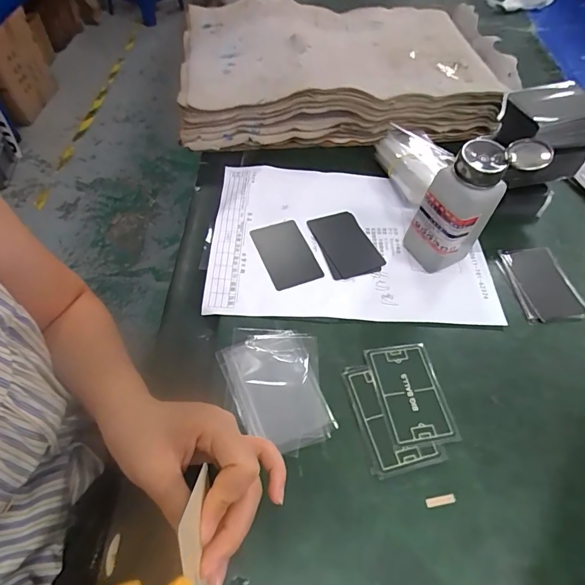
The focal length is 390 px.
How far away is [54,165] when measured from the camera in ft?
5.036

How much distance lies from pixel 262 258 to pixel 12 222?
0.220 metres

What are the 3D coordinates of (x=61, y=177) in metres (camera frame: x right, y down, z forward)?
(-0.896, -0.445, 1.521)

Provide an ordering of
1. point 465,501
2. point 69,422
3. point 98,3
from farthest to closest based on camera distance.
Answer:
point 98,3, point 69,422, point 465,501

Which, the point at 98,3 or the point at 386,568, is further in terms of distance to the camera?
the point at 98,3

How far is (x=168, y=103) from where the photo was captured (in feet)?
6.262

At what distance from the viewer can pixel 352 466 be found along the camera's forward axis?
30.3 cm

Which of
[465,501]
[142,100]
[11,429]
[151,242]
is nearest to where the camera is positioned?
[11,429]

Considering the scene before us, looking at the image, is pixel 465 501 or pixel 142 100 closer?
pixel 465 501

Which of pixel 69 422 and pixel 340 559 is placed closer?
pixel 340 559

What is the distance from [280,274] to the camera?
1.340 feet

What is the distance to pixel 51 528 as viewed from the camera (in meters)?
0.296

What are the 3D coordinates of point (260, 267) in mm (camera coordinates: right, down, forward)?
(-33, -27, 413)

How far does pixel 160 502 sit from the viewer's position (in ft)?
0.754

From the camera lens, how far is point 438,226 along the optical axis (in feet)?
1.228

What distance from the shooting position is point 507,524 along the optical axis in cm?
28.6

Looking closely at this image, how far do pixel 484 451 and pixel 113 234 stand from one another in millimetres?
1428

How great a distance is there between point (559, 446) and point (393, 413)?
135 millimetres

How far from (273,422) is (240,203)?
0.831 feet

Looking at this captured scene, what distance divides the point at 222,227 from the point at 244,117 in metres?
0.153

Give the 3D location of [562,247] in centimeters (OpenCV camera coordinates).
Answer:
(30.7, -5.1, 44.6)

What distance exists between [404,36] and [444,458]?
0.612 m

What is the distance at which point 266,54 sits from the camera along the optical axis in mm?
501
